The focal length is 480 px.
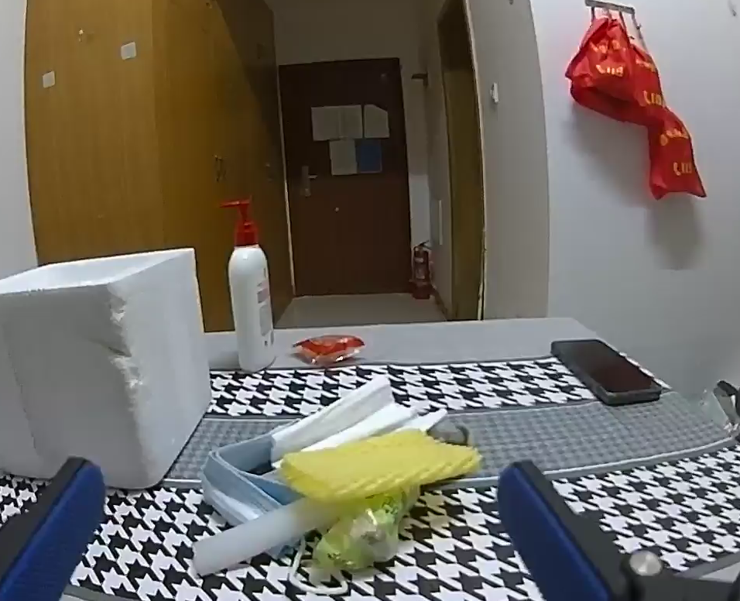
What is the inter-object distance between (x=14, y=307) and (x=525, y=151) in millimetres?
1623

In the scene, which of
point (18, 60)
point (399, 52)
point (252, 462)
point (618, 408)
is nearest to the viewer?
point (252, 462)

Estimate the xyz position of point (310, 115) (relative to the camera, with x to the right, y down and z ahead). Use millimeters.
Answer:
(-466, -1578, 3817)

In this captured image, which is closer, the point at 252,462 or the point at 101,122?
the point at 252,462

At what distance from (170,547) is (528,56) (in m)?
1.637

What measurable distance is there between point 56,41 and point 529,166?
1.810 meters

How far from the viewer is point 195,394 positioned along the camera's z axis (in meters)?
0.415

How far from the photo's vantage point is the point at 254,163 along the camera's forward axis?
287.5cm

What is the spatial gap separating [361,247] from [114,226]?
2.711 meters

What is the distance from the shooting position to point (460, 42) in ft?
8.311

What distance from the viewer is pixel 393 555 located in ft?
0.798

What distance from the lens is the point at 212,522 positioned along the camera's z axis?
0.924 feet

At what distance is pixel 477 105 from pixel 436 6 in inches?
43.25

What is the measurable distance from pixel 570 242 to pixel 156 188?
1382 millimetres

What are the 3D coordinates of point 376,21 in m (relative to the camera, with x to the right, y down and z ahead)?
(0.137, -2.415, 3.615)

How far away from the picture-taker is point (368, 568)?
24.3 centimetres

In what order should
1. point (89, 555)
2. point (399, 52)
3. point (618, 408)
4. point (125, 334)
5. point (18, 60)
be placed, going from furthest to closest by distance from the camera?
1. point (399, 52)
2. point (18, 60)
3. point (618, 408)
4. point (125, 334)
5. point (89, 555)

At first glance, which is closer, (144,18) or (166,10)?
(144,18)

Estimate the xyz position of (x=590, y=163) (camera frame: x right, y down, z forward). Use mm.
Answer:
(718, -439, 1362)

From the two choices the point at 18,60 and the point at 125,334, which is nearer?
the point at 125,334

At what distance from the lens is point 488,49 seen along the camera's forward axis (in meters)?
1.806

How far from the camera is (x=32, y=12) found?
4.191ft

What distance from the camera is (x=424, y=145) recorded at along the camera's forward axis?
152.86 inches
